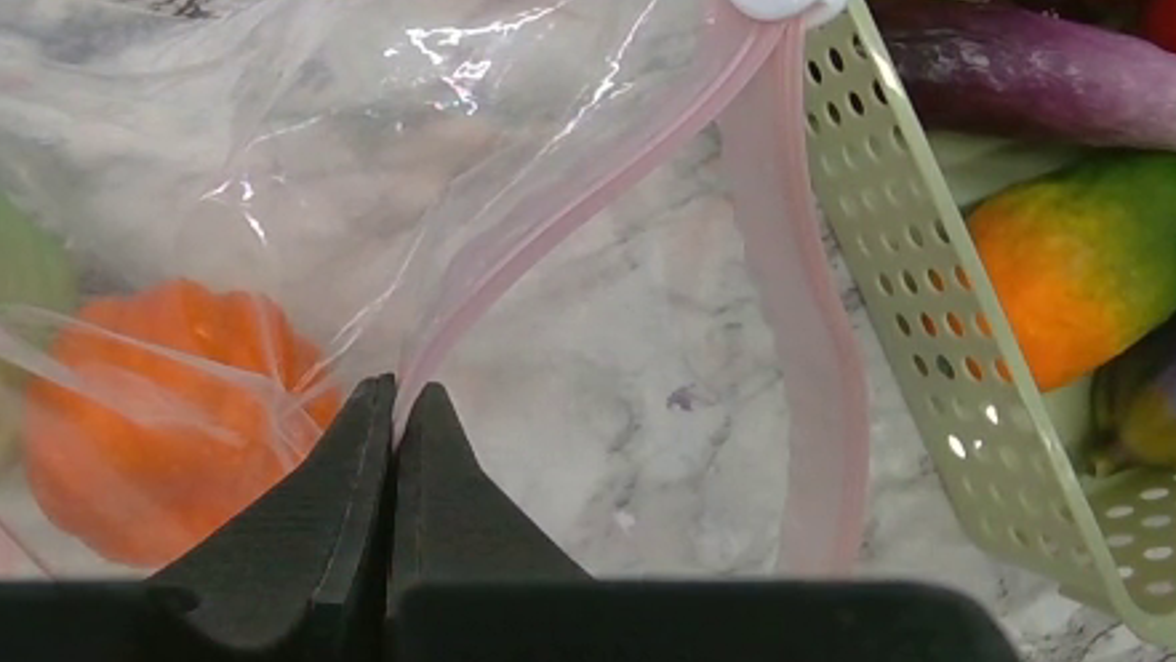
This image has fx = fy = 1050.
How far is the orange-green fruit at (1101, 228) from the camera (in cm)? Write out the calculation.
Physical span ≈ 5.7 cm
Endpoints: (1074, 166), (1147, 332)
Apparent span = sqrt((1147 - 1074)^2 + (332 - 166)^2) = 181 px
Depth = focal length * physical span / apparent span = 1050 * 5.7 / 181 = 33.1 cm
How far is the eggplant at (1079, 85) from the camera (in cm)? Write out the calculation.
Physical span ≈ 3.7 cm
Endpoints: (1074, 141), (1086, 25)
Apparent span = sqrt((1086 - 1074)^2 + (141 - 25)^2) = 117 px
Depth = focal length * physical span / apparent span = 1050 * 3.7 / 117 = 33.2 cm
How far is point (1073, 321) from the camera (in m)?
0.32
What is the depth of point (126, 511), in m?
0.26
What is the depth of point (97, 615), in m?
0.03
